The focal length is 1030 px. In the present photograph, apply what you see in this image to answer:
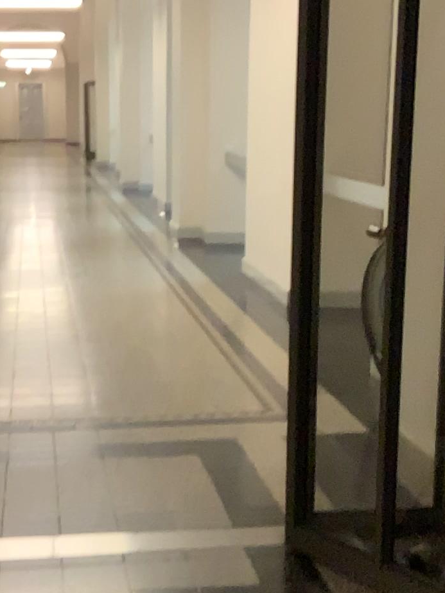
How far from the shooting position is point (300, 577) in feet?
10.5

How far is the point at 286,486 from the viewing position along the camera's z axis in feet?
11.1

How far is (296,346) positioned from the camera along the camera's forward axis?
330 cm

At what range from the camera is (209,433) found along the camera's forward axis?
15.1 ft

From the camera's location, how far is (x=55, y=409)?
4855 millimetres

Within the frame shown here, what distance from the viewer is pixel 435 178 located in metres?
3.61

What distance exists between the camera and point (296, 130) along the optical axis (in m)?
3.19
